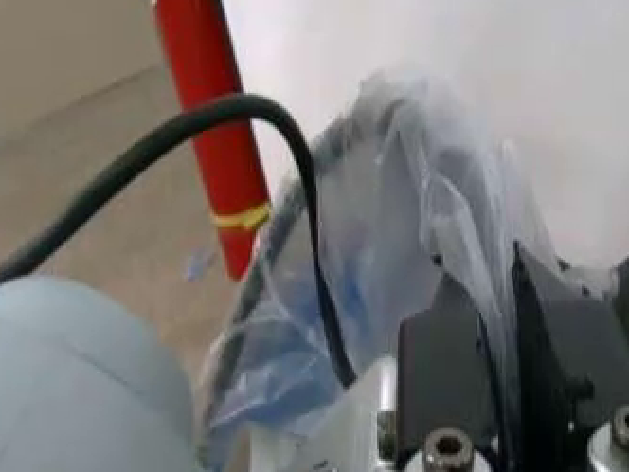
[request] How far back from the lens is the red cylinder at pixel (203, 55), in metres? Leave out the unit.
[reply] 0.89
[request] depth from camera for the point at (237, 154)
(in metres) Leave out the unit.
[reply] 0.92
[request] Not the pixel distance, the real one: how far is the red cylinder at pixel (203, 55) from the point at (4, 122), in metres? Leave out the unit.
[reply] 1.32
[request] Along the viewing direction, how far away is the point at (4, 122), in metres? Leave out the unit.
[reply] 1.98
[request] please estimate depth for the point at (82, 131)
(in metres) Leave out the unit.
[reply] 1.87
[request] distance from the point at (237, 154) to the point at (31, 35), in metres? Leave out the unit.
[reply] 1.29
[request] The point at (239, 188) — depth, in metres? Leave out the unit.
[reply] 0.95
